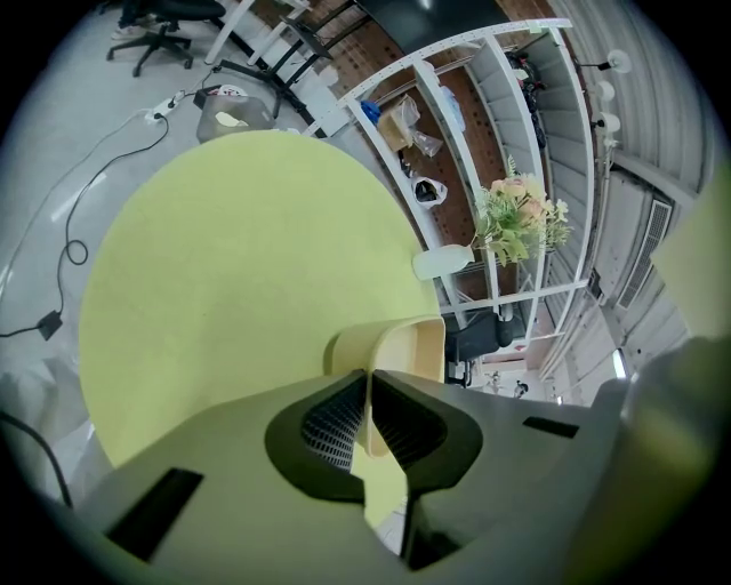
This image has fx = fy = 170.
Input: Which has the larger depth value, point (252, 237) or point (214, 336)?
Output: point (252, 237)
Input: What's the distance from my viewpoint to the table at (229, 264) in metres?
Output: 0.104
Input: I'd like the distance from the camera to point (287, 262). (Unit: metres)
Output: 0.145
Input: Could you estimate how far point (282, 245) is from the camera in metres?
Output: 0.144
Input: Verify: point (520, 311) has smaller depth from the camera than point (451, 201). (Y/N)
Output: N.
